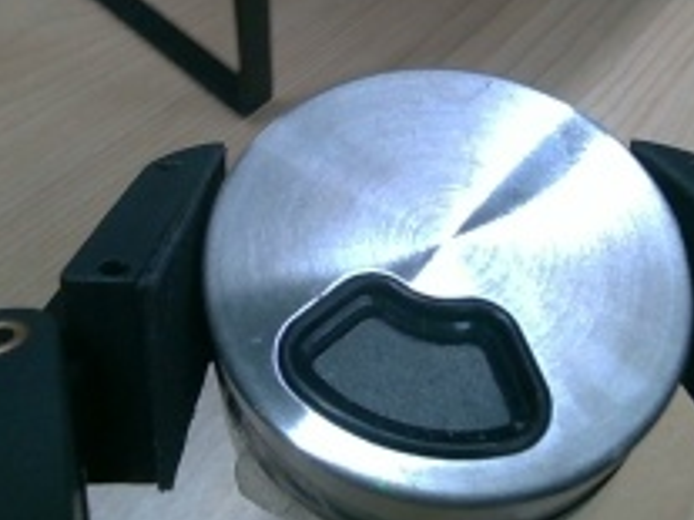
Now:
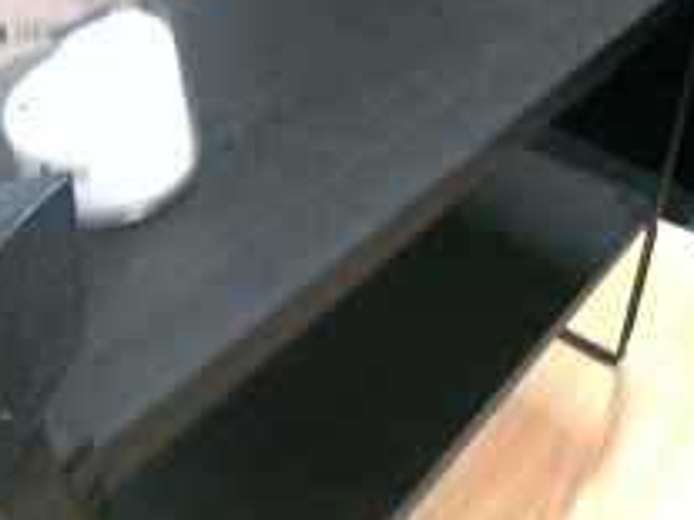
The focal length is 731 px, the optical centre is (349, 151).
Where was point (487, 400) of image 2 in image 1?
out of view
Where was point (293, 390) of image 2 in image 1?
out of view
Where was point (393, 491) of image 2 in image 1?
out of view
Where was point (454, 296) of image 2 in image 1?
out of view
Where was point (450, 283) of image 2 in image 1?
out of view
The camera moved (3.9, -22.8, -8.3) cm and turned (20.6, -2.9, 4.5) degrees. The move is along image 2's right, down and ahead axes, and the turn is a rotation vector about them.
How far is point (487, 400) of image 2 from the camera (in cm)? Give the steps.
Same point in image 1: out of view, so can't triangulate
Depth ~ 37.3 cm
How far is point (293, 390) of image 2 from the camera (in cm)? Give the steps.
Same point in image 1: out of view, so can't triangulate
Depth ~ 37.8 cm
